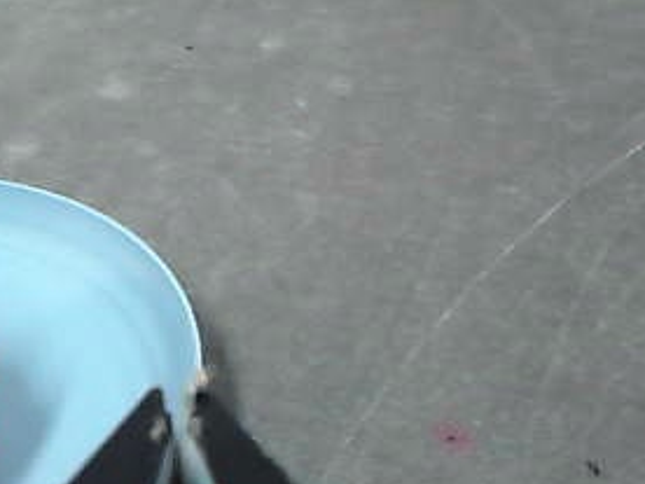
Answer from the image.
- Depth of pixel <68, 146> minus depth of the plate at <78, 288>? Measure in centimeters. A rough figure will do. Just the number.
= 9
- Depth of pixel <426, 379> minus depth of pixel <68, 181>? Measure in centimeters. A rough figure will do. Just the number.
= -8
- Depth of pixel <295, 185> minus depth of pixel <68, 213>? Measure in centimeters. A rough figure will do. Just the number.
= 6
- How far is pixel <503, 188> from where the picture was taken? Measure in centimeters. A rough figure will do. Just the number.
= 41
